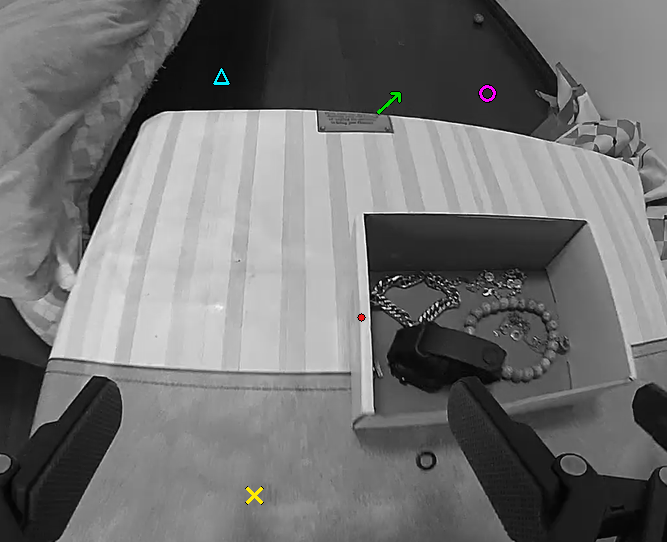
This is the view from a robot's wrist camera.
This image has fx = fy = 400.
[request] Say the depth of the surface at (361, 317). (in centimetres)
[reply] 20.8 centimetres.
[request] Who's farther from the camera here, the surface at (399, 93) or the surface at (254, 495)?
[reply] The surface at (399, 93).
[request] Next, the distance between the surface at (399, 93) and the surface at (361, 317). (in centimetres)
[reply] 106.0 centimetres.
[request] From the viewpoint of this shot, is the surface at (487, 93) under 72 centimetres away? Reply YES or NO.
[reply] NO.
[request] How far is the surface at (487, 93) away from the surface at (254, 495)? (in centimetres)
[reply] 128.3 centimetres.
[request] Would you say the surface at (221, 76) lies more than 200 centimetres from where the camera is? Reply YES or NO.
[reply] NO.
